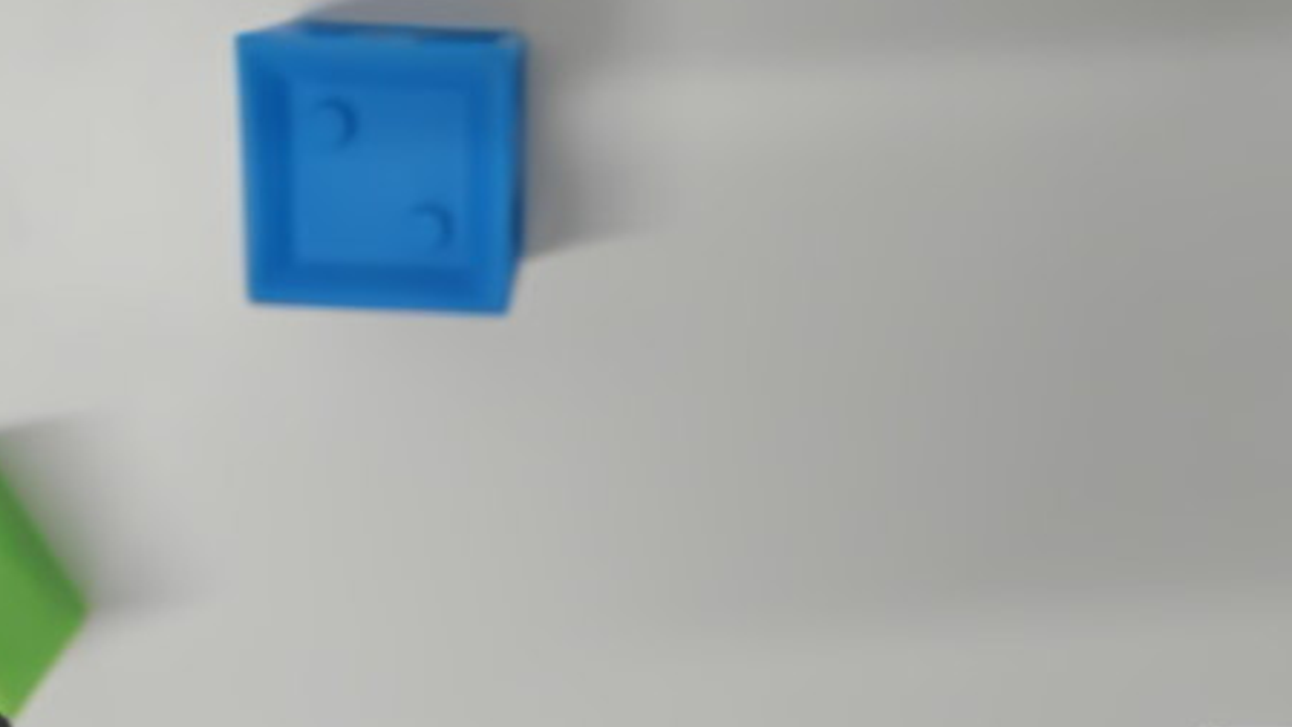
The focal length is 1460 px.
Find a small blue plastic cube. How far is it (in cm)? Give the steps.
Position in the image: (382, 128)
Endpoints: (247, 163), (521, 168)
Apparent span = √((521 − 247)² + (168 − 163)²) = 274 px
Actual span ≈ 5.4 cm
Depth = focal length × actual span ÷ apparent span = 1460 × 5.4 ÷ 274 = 28.8 cm
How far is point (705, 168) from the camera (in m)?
0.343
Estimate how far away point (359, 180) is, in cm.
29.5
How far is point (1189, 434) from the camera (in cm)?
36.1
